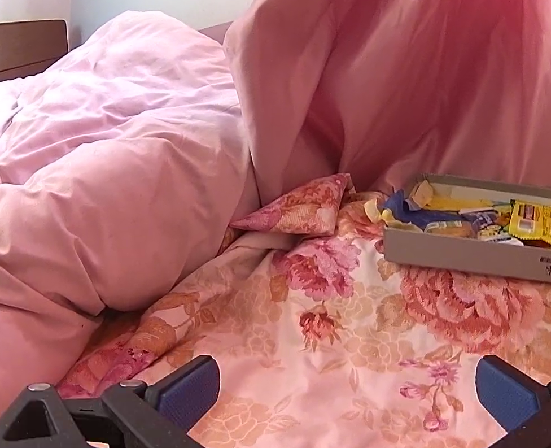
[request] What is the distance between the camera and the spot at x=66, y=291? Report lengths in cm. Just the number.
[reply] 33.5
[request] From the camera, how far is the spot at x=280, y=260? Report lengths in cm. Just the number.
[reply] 48.6
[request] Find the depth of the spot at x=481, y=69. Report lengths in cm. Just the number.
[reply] 58.5
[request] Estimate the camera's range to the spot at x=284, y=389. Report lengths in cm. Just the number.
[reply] 33.6
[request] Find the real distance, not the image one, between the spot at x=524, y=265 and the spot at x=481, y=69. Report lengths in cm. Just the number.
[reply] 39.3
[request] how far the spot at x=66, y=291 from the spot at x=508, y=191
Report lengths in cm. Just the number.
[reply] 56.8
